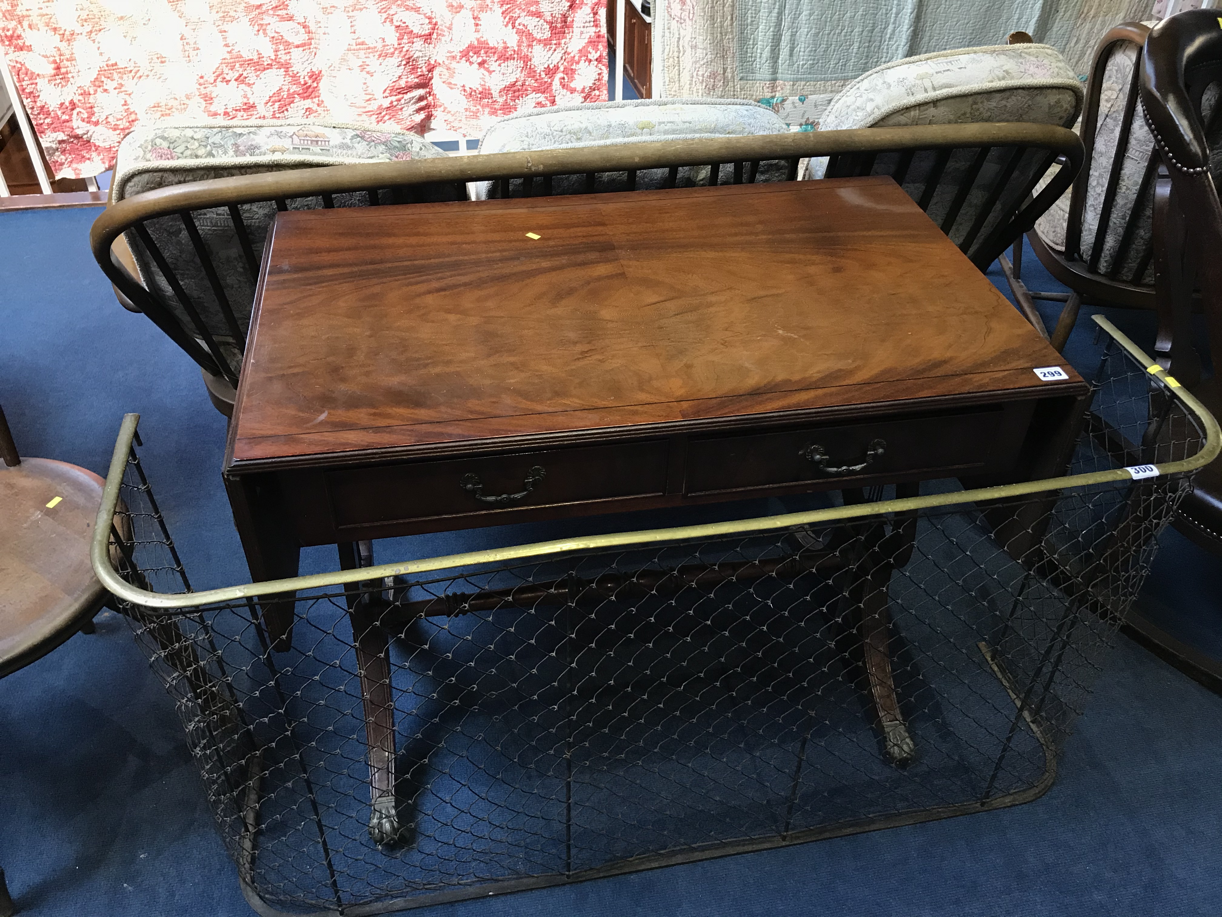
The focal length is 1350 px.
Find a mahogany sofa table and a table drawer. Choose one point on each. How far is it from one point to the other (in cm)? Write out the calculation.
Mahogany sofa table: at (616, 373), depth: about 148.8 cm
Table drawer: at (495, 482), depth: about 146.7 cm
Gap in the image plane: about 17.8 cm
Depth gap = 148.8 - 146.7 = 2.1 cm
Distance = sqrt(gap in the image plane^2 + depth gap^2) = sqrt(17.8^2 + 2.1^2) = 17.9 cm
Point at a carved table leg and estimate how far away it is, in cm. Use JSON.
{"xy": [374, 701], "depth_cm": 189.4}
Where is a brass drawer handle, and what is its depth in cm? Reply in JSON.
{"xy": [842, 468], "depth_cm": 153.2}
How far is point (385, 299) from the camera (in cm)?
157.7
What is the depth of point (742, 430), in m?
1.476
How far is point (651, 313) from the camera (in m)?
1.570
